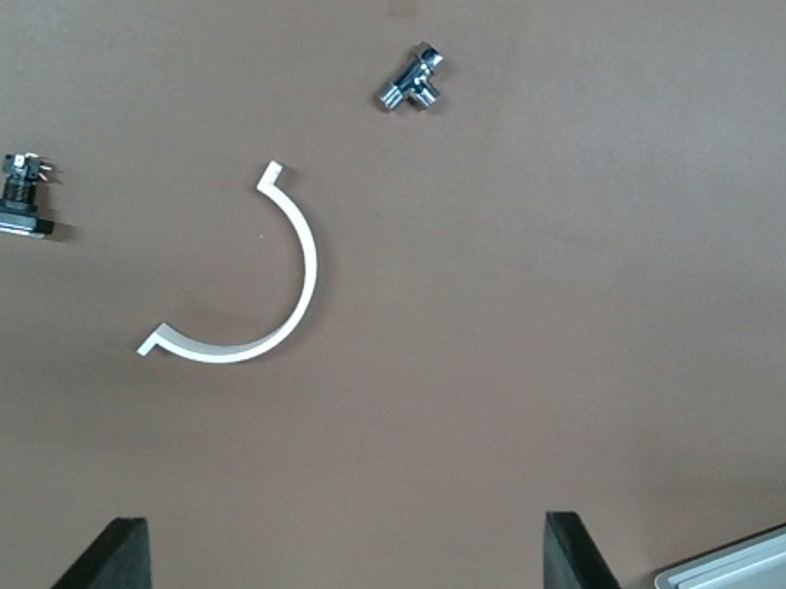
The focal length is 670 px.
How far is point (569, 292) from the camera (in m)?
0.583
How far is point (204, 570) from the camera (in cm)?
61.2
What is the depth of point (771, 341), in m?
0.599
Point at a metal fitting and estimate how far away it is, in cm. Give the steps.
Position in the image: (412, 87)
Opposite edges: (401, 71), (435, 100)
Span in pixels = √((435 - 401)² + (100 - 71)²) = 45 px
Actual span ≈ 3.6 cm
Depth = focal length · actual span / span in pixels = 670 · 3.6 / 45 = 53.6 cm
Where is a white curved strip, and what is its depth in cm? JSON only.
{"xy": [216, 354], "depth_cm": 56.6}
